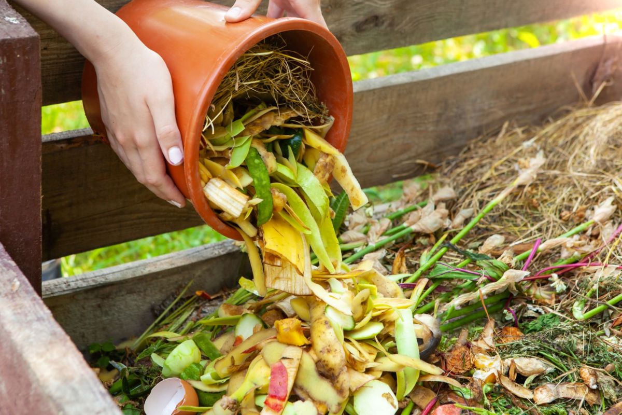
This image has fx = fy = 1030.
Give your best guess for how wide the pot rim at pixel [209, 94] is. Tell me briefly.
Just about 21.0 cm.
camera to the pot rim at pixel [209, 94] distance pls
Tell me briefly.
Roughly 105.8 cm.
